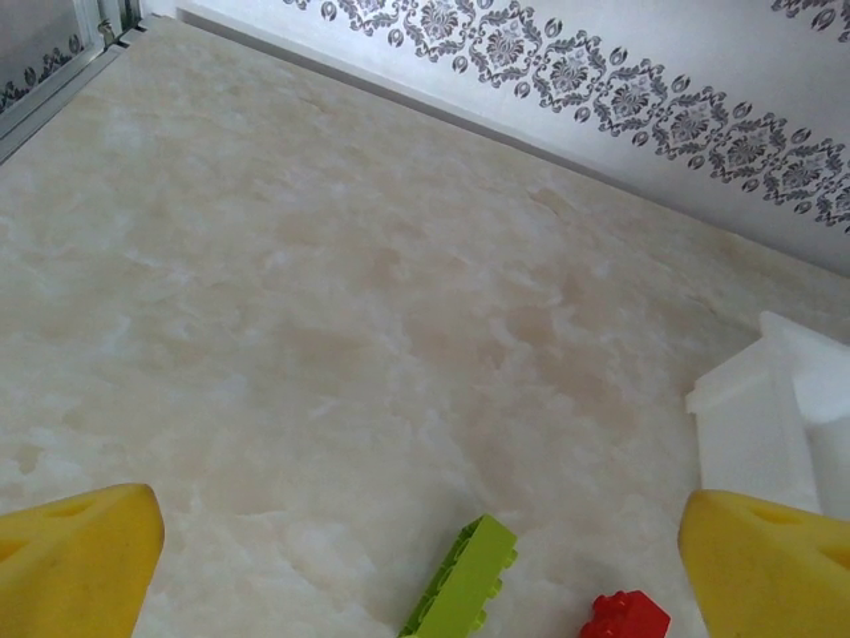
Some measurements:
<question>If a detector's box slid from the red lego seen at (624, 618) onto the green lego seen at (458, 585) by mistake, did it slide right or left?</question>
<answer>Left.</answer>
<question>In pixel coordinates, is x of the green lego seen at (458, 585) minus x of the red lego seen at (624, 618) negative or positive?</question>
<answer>Negative.</answer>
